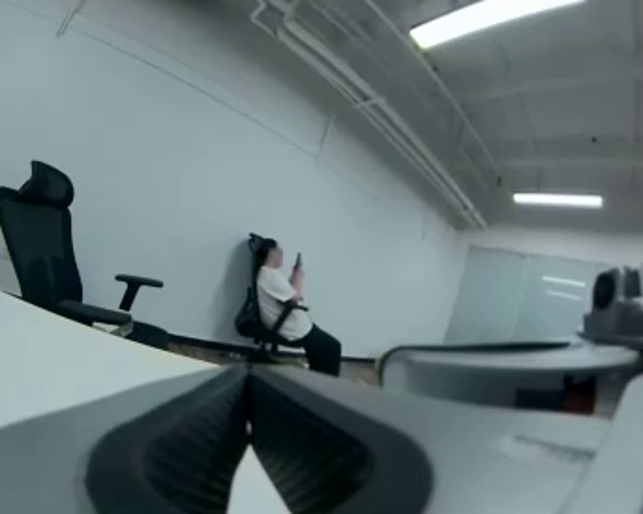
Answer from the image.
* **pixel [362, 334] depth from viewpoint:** 3.534 metres.
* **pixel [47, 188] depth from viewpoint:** 0.754 metres.
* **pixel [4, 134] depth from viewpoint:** 0.952 metres.
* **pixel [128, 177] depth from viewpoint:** 1.599 metres.
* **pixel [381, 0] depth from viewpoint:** 2.071 metres.
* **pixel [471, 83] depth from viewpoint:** 2.957 metres.
